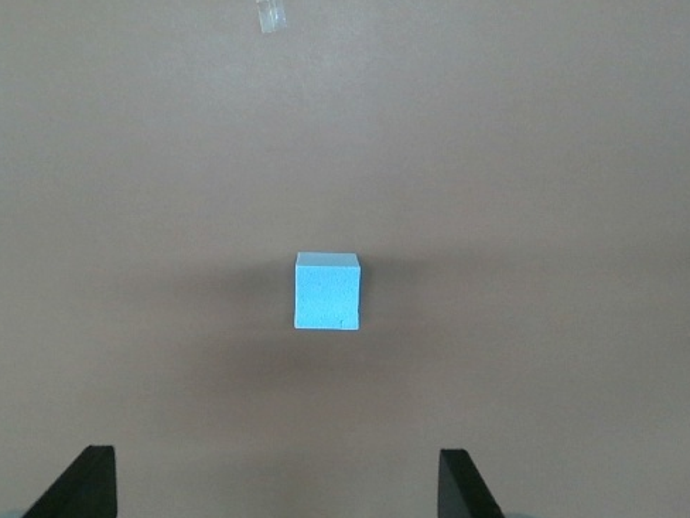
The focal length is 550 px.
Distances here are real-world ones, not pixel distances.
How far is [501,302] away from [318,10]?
1.118 feet

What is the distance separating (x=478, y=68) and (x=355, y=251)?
21.1 centimetres

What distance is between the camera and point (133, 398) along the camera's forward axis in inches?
23.12

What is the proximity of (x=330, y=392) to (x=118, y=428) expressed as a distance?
0.785 feet

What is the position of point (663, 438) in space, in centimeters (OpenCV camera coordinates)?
(35.4, 19.9, 62.8)

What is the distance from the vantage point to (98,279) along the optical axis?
55.3 centimetres

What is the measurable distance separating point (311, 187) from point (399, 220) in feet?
0.308

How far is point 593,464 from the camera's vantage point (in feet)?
2.075

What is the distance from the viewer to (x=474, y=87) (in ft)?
1.728

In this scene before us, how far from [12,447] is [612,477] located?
680 mm

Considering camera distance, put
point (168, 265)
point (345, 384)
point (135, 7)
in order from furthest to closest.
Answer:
1. point (345, 384)
2. point (168, 265)
3. point (135, 7)

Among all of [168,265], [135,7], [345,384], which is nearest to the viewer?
[135,7]

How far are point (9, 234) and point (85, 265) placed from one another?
0.271 ft

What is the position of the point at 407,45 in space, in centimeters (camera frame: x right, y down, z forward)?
(5.9, -20.0, 51.4)

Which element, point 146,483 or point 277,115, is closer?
point 277,115

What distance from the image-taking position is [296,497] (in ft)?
2.052

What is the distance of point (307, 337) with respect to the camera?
57.9 cm

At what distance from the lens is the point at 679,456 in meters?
0.635

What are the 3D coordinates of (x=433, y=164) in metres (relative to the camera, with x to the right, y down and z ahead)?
(0.086, -0.092, 0.543)

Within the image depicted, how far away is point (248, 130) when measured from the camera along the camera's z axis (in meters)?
0.526

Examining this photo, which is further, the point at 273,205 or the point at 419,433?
the point at 419,433

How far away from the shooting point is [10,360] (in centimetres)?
57.0

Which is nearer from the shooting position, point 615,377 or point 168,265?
point 168,265
